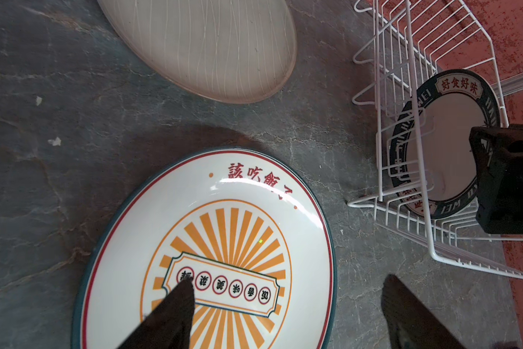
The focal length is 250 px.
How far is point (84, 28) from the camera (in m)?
0.200
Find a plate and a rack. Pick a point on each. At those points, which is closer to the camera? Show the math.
Plate: pixel (223, 221), depth: about 21.5 cm
Rack: pixel (430, 34), depth: about 58.6 cm
Compare the depths: 21.5 < 58.6
Answer: plate
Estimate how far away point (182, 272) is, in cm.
18.7
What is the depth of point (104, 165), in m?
0.186
